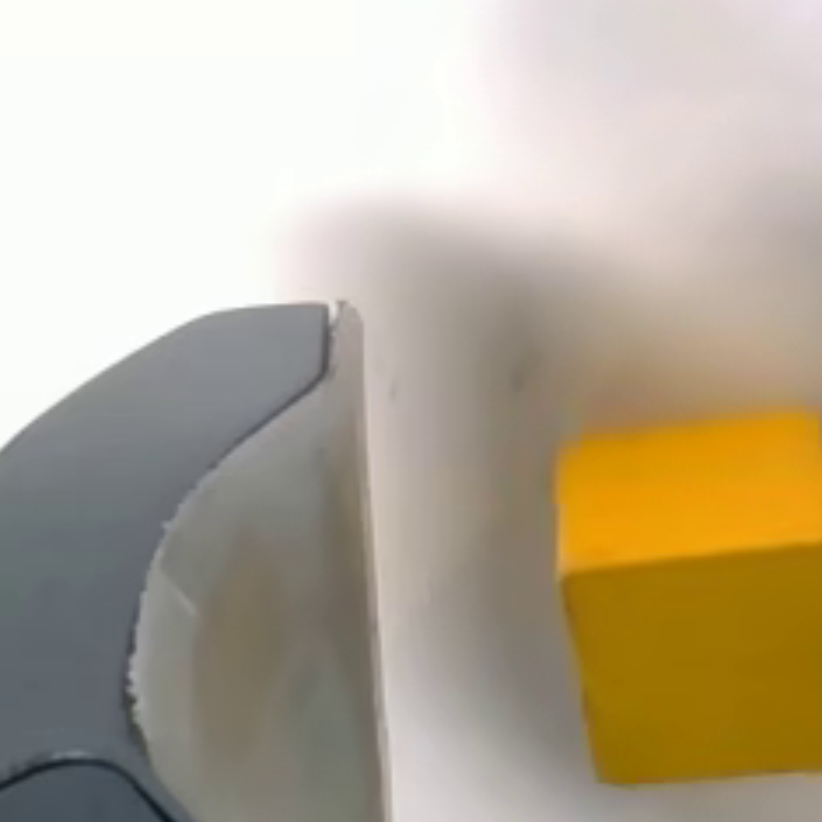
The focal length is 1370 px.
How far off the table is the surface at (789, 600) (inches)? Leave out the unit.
1.8
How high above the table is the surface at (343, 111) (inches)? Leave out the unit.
0.0
